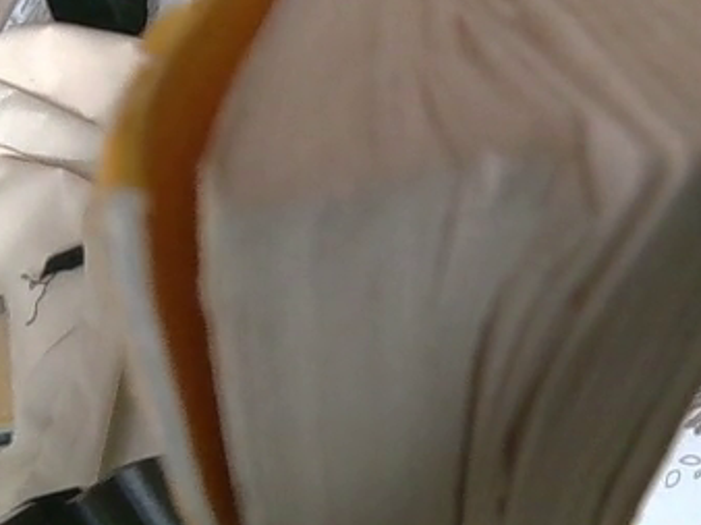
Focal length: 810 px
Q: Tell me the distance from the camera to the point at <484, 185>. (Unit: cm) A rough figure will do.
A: 5 cm
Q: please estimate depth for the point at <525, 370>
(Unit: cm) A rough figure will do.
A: 5 cm
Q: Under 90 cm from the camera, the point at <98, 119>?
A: Yes
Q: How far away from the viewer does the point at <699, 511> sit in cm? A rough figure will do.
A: 25 cm
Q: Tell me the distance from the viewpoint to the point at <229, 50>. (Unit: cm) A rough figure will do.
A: 6 cm
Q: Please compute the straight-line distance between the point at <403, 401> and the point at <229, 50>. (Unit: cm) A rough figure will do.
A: 3 cm
